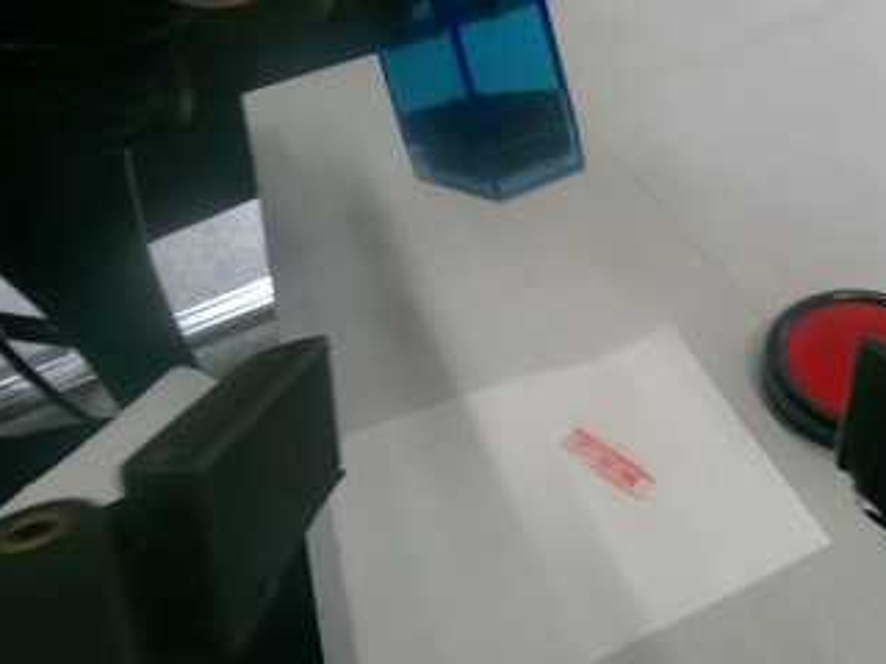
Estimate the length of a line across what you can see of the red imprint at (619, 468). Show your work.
Actual size ≈ 3.4 cm
Opposite edges: (572, 435), (649, 489)
Size in the image = √((649 − 572)² + (489 − 435)²) = 94 px
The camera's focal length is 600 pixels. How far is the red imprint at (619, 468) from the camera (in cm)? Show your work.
Depth = focal length × actual size / size in the image = 600 × 3.4 / 94 = 21.7 cm
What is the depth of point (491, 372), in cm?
25.3
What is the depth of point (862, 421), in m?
0.087
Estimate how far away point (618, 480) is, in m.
0.214
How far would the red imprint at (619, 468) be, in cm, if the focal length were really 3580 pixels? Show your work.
Depth = focal length × actual size / size in the image = 3580 × 3.4 / 94 = 129.5 cm
